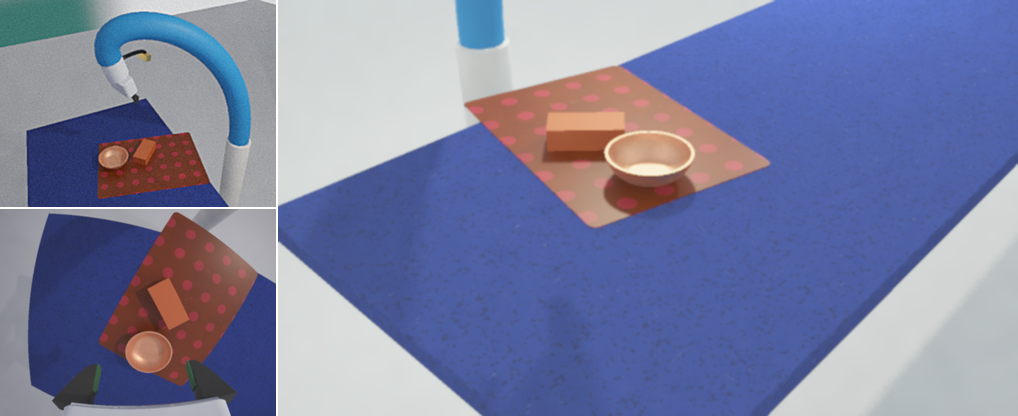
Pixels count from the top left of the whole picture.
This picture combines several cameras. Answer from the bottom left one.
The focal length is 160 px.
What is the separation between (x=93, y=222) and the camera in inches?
13.21

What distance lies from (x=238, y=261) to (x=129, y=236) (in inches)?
10.89

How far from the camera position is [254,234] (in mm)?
1068

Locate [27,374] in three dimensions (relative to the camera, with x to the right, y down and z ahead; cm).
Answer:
(-143.3, 80.4, 160.0)

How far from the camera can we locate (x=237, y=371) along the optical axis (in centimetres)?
39.7

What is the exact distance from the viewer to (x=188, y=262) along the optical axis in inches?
13.46

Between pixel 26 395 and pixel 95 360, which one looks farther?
pixel 26 395

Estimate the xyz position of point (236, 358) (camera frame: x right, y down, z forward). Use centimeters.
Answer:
(28.4, 13.5, 38.8)

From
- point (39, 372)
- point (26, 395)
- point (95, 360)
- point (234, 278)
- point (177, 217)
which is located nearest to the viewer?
point (177, 217)

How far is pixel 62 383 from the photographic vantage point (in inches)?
17.70

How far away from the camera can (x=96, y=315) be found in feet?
1.27

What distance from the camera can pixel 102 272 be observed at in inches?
14.25

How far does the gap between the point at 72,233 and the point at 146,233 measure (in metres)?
0.19

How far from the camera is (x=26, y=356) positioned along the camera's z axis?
1529 mm

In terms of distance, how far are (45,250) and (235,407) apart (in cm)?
80.0

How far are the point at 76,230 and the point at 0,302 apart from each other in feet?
6.04

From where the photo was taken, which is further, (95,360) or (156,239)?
(95,360)
